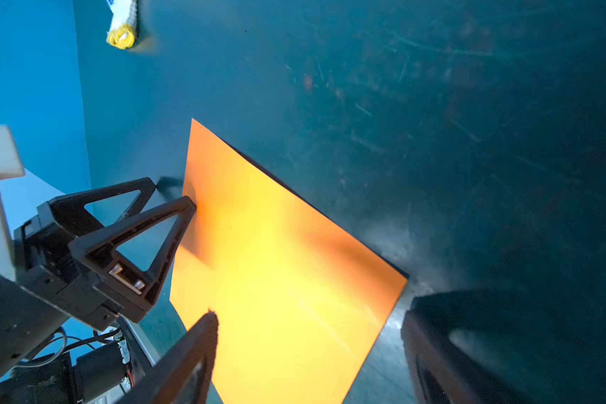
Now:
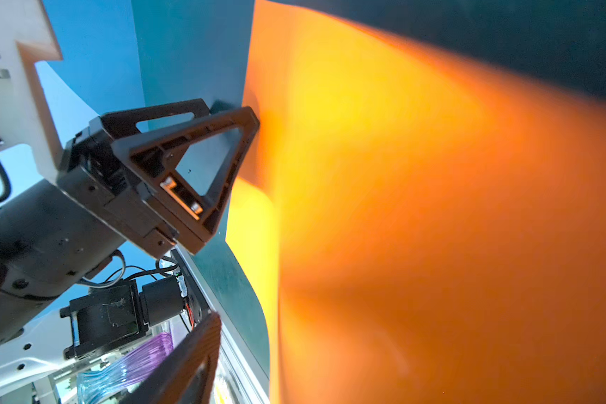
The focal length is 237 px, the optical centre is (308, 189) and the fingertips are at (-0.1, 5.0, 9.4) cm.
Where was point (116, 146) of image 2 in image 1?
[73, 246]
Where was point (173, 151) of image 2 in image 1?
[121, 242]
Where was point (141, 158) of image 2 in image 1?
[94, 254]
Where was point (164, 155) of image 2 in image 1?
[113, 248]
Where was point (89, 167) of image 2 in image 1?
[44, 261]
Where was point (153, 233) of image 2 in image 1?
[99, 309]
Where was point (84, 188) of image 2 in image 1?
[41, 281]
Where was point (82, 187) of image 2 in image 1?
[39, 281]
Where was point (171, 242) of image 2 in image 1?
[115, 314]
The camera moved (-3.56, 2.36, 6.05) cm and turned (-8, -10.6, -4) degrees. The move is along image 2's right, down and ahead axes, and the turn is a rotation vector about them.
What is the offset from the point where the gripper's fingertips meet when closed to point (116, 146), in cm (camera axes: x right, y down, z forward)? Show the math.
Match in image 1: (73, 246)
Lens distortion: small, but non-square pixels can throw off triangulation
Depth by eye ≈ 10.7 cm
Right of the camera = (x − centre x) × depth ÷ focal length = (116 − 308) × 10.7 ÷ 237 = -8.7 cm
Down from the camera = (y − centre y) × depth ÷ focal length = (146 − 189) × 10.7 ÷ 237 = -1.9 cm
From the fingertips = (right, down, depth) − fingertips = (-8.7, -1.9, 10.7) − (-0.1, 5.0, 9.4) = (-8.6, -6.9, 1.3) cm
Would closing now pinch that exact spot? no
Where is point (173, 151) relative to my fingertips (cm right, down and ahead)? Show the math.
Match in image 1: (121, 242)
Lens distortion: small, but non-square pixels can throw off triangulation
Depth by eye ≈ 11.8 cm
Right of the camera = (x − centre x) × depth ÷ focal length = (173 − 308) × 11.8 ÷ 237 = -6.7 cm
Down from the camera = (y − centre y) × depth ÷ focal length = (151 − 189) × 11.8 ÷ 237 = -1.9 cm
From the fingertips = (right, down, depth) − fingertips = (-6.7, -1.9, 11.8) − (-0.1, 5.0, 9.4) = (-6.6, -6.9, 2.4) cm
Would closing now pinch that exact spot? no
